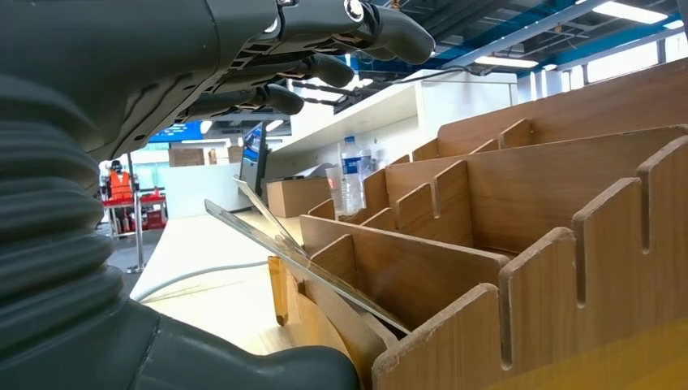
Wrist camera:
How far apart, point to point, are the surface at (389, 197) and the surface at (194, 210)?
Options: 1382 millimetres | 2915 millimetres
Answer: 1382 millimetres
Let me know the depth of the surface at (194, 210).
Options: 1472 millimetres | 708 millimetres
Answer: 1472 millimetres
Estimate depth: the surface at (389, 197).
Options: 265 millimetres | 524 millimetres
Answer: 265 millimetres
